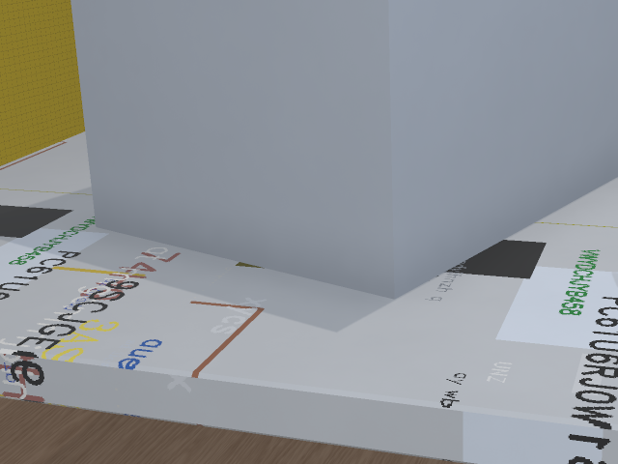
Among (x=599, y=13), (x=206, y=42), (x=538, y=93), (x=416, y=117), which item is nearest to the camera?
(x=416, y=117)

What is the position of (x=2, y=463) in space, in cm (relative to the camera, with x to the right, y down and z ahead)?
(-49.0, 37.0, 169.0)

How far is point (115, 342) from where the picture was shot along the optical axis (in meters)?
0.560

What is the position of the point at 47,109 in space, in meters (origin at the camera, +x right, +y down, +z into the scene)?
(-0.853, -0.399, 3.451)

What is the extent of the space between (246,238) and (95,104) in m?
0.153

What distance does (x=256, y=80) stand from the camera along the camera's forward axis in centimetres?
62.4

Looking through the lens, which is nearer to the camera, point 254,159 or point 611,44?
point 254,159

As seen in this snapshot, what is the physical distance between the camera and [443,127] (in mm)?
613

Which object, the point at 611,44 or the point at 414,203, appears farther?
the point at 611,44

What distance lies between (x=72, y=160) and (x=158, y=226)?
27.3cm

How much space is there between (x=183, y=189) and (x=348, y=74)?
0.530ft

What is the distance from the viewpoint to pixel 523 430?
18.40 inches

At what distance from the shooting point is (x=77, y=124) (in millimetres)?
3593

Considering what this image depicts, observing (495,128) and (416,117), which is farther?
(495,128)

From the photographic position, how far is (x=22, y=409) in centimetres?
186.8

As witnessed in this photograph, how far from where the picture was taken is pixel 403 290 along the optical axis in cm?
60.7

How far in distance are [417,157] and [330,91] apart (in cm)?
6.1

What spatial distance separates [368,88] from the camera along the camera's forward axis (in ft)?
1.882

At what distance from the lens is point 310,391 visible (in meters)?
0.500

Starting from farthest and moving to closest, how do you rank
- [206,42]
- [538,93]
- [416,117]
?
1. [538,93]
2. [206,42]
3. [416,117]

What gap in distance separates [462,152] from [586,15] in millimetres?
177

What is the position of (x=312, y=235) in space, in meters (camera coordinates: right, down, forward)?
(0.002, 0.002, 0.628)

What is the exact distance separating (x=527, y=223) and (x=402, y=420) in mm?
269
